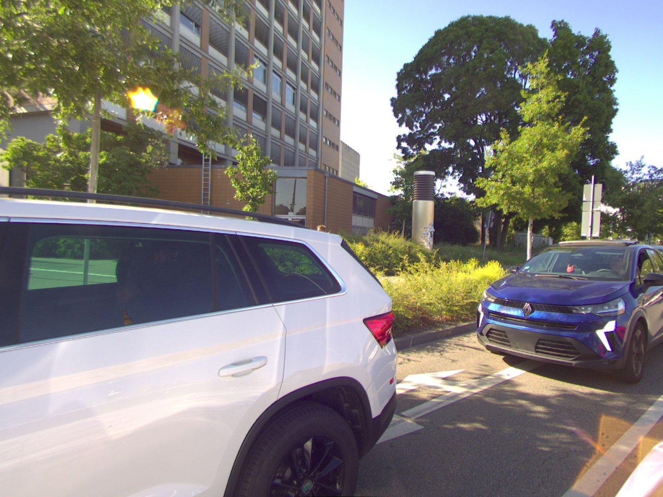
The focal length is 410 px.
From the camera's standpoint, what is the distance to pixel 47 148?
20675mm

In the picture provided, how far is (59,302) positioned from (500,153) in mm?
10957

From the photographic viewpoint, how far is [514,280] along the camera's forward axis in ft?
17.3

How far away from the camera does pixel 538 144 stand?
35.7 feet

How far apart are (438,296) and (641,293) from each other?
3.32 m

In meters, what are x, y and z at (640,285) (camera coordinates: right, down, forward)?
(3.70, 0.43, 4.88)

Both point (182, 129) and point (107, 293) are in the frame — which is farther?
point (182, 129)

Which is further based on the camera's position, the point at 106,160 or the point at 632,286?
the point at 106,160

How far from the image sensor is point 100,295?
9.05ft

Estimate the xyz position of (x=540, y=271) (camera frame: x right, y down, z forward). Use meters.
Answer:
(2.84, 0.31, 5.54)

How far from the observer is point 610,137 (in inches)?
1108

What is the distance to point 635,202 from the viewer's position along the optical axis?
18815mm

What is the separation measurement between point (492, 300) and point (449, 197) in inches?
1670

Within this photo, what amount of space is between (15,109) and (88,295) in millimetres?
2442

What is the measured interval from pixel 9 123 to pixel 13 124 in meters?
0.04

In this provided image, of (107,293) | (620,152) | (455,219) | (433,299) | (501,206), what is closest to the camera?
(107,293)

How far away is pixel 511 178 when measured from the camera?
36.2 feet

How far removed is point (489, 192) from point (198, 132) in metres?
8.46

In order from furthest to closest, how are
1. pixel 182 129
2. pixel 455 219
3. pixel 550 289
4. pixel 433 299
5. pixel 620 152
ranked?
pixel 455 219
pixel 620 152
pixel 433 299
pixel 550 289
pixel 182 129

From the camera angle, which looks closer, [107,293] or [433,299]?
[107,293]

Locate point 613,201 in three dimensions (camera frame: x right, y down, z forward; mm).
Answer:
(13194, -2110, 19048)

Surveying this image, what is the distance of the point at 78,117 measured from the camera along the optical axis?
14.6ft

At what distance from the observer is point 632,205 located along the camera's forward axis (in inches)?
731
